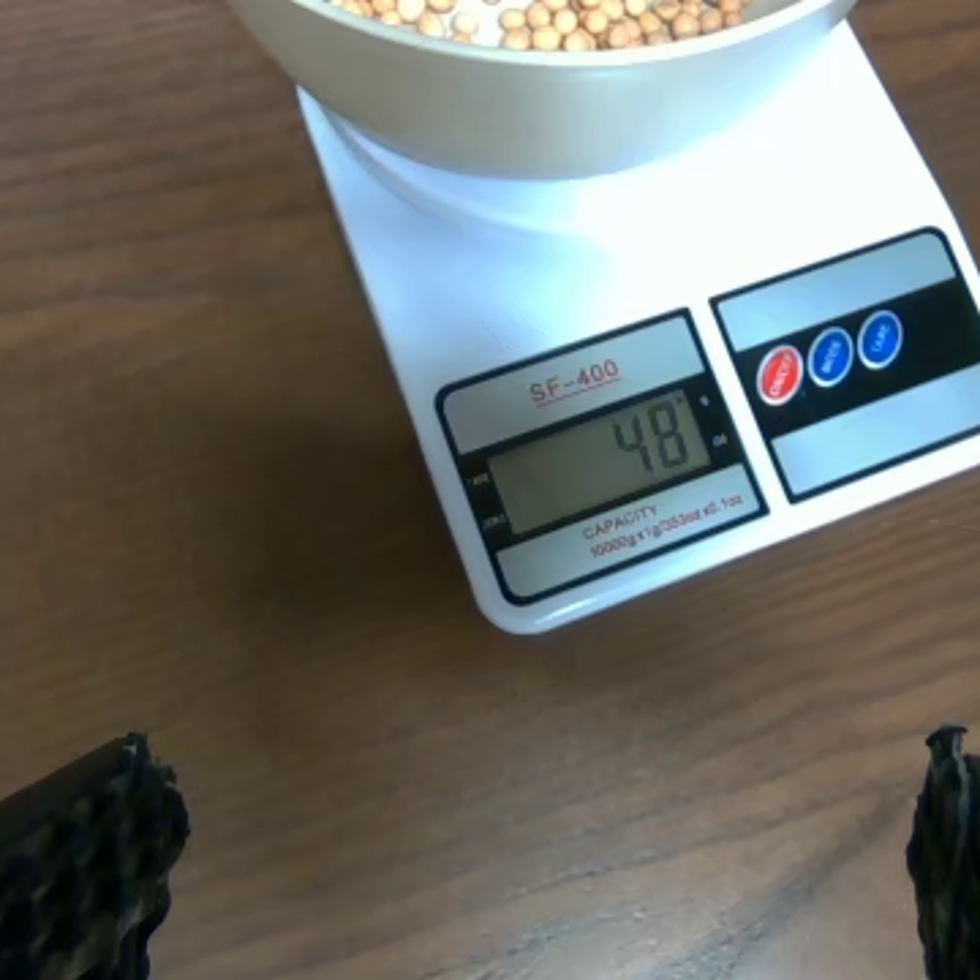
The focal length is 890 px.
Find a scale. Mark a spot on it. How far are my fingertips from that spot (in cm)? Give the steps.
Where the fingertips would meet: pixel (545, 805), depth ≈ 9.5 cm
Scale: pixel (695, 341), depth ≈ 22.1 cm
Forward = object depth - fingertip depth = 22.1 - 9.5 = 12.6 cm
Right of the fingertips ≈ 3.6 cm
Down from the fingertips ≈ -7.1 cm
Total distance = √(forward² + right² + down²) = √(12.6² + 3.6² + (-7.1)²) = 14.9 cm
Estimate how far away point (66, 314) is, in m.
0.234
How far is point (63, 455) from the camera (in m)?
0.224
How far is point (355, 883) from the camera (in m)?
0.203
